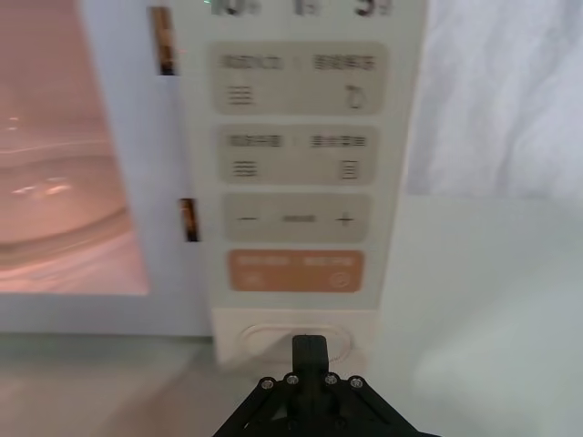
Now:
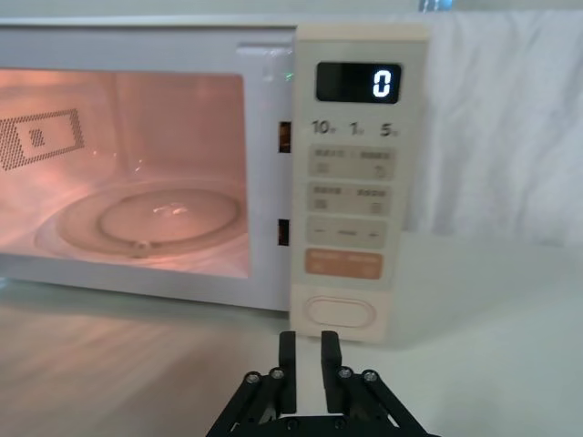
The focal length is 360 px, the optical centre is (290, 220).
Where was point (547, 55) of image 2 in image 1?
out of view
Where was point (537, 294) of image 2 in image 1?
[547, 265]
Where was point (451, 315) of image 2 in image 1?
[449, 309]
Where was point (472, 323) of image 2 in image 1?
[478, 318]
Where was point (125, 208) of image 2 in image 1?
out of view
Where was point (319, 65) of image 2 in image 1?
out of view
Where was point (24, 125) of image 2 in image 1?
out of view
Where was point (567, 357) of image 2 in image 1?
out of view
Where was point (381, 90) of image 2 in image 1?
out of view
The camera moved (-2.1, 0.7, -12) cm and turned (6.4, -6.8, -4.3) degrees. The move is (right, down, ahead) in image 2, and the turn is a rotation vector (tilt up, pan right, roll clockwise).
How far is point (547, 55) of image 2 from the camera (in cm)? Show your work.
In image 1: out of view, so can't triangulate
Depth ≈ 47.5 cm
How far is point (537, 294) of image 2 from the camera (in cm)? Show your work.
In image 1: (547, 265)
Lens distortion: small
Without the rotation = (547, 265) rotated by (-6.4, 6.8, 4.3) degrees = (619, 337)
Shift in x = 619 − 537 = 82 px
Pixels from centre = 619 − 290 = 329 px
Depth = (focal length × move right − pixels from centre × move ahead) / shift = (360 × (-2.1) − 329 × (-12)) / 82 = (-756 − (-3948)) / 82 = 3192 / 82 = 38.9 cm
